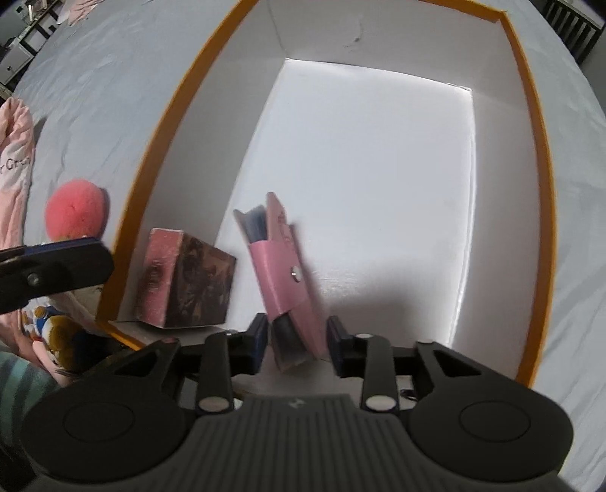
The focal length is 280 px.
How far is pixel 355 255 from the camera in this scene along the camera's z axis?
0.712 ft

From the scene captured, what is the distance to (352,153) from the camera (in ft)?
0.765

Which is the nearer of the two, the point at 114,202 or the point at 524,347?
the point at 524,347

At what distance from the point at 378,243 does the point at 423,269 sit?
41mm

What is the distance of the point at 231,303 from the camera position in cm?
22.4

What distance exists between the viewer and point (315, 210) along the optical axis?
229 millimetres

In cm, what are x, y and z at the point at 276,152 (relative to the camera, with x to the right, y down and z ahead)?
(-1.9, -9.0, 24.4)

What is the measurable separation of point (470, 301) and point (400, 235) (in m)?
0.076

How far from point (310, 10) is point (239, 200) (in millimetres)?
189

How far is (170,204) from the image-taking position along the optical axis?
16.0 cm

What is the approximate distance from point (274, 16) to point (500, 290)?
286mm

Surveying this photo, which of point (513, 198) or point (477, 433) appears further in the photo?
point (513, 198)

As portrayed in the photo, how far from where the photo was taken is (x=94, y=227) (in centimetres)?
25.1

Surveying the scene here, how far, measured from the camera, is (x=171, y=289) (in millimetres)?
143

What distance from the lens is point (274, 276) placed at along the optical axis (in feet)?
0.479

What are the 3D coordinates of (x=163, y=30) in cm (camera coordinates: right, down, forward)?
(-24.1, -39.9, 35.2)

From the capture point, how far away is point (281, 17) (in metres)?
0.198

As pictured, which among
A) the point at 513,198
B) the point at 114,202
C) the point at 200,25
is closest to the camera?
the point at 513,198

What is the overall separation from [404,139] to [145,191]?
0.209 metres

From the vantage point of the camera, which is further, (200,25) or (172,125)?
(200,25)

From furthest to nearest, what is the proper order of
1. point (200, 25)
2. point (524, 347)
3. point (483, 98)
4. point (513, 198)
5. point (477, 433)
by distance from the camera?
1. point (200, 25)
2. point (483, 98)
3. point (513, 198)
4. point (524, 347)
5. point (477, 433)

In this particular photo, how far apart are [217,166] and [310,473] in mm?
206

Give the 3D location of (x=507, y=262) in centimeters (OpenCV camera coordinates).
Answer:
(12.3, 0.6, 13.6)
